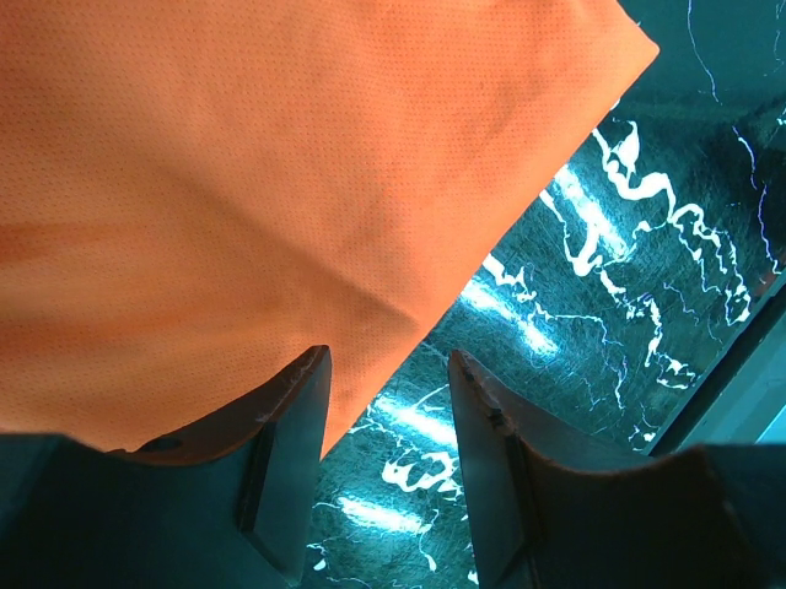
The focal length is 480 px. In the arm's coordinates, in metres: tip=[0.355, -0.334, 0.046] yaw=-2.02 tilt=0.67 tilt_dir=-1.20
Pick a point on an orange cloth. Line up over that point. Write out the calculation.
Orange cloth: at (243, 183)
Where the gripper would land: (374, 347)
Gap right in the image ≈ -0.036 m
Gap up in the image ≈ 0.055 m
Image right, in the arm's axes = (cos(yaw), sin(yaw)) = (cos(-2.02), sin(-2.02)) = (-0.434, -0.901)
Image up, in the arm's axes = (-sin(yaw), cos(yaw)) = (0.901, -0.434)
Move = gap right × image right + gap up × image up = -0.036 × (-0.434, -0.901) + 0.055 × (0.901, -0.434) = (0.065, 0.009) m
Target = tip + move = (0.355, -0.334) + (0.065, 0.009) = (0.420, -0.325) m
Distance to move = √(0.065² + 0.009²) = 0.066 m
Lined up to begin with (within 0.02 m)? 0.066 ≥ 0.02, so no
